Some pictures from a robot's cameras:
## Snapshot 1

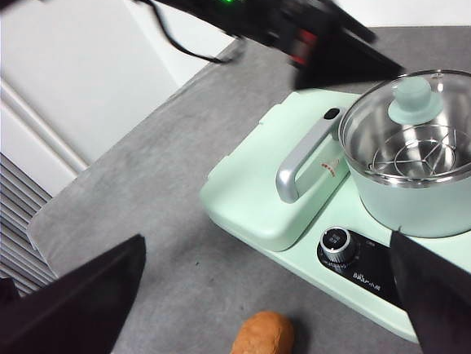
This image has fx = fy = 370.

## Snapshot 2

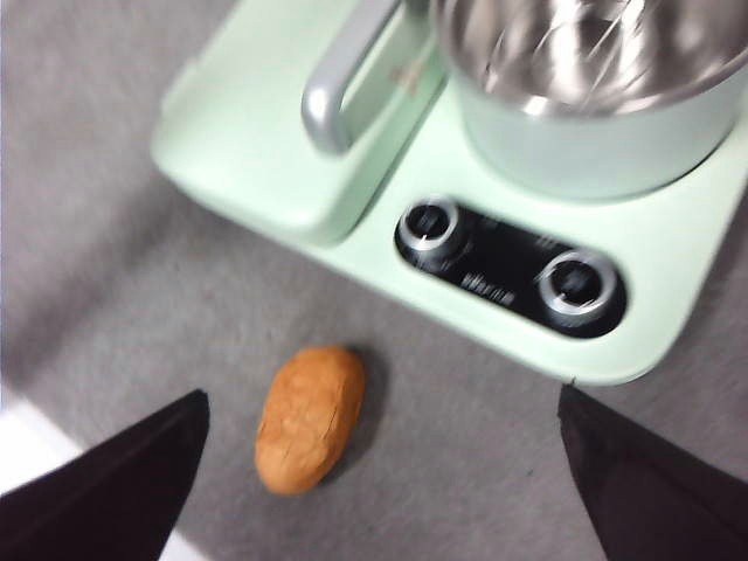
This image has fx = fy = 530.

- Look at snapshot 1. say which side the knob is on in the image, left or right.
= right
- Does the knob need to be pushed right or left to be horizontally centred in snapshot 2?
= left
